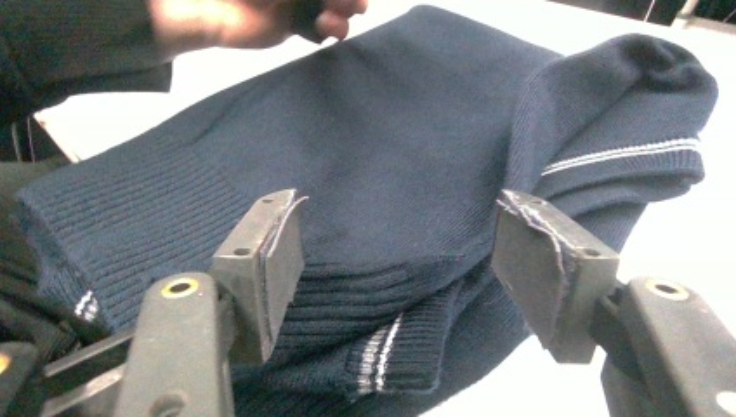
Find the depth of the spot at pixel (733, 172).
I'd estimate 23.2 centimeters.
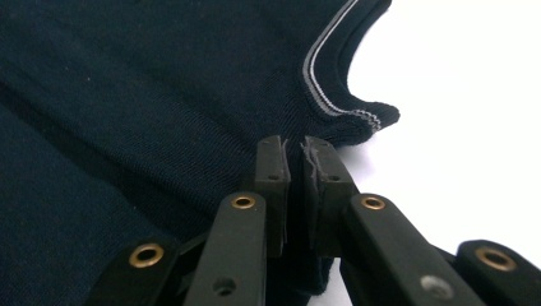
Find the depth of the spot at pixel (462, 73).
I'd estimate 21.4 centimeters.
